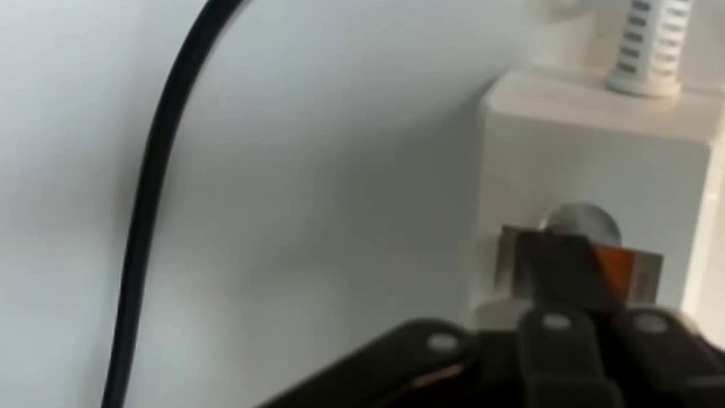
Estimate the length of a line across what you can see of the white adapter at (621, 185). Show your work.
True size ~ 4.9 cm
Edges: (481, 159), (716, 204)
Size in pixels = sqrt((716 - 481)**2 + (204 - 159)**2) = 239 px
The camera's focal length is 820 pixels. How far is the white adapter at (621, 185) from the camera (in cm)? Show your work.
Depth = focal length * true size / size in pixels = 820 * 4.9 / 239 = 16.8 cm
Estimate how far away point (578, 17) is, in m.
0.186
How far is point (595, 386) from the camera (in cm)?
10.3
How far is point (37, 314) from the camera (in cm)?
29.2
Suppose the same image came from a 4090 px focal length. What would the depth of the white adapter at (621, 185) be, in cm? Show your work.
Depth = focal length * true size / size in pixels = 4090 * 4.9 / 239 = 83.9 cm
